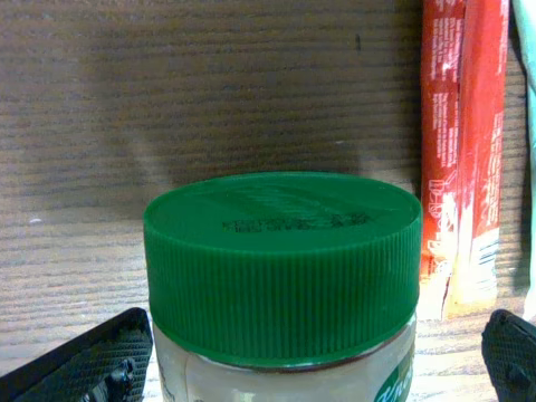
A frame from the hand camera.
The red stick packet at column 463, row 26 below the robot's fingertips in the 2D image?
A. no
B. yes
A
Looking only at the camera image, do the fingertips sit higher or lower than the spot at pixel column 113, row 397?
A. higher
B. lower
A
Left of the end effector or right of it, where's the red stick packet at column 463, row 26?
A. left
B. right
B
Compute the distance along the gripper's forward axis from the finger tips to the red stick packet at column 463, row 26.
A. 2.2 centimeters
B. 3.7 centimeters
B
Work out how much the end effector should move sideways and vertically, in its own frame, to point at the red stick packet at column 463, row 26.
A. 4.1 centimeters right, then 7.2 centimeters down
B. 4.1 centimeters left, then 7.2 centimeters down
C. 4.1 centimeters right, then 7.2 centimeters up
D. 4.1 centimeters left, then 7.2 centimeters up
C
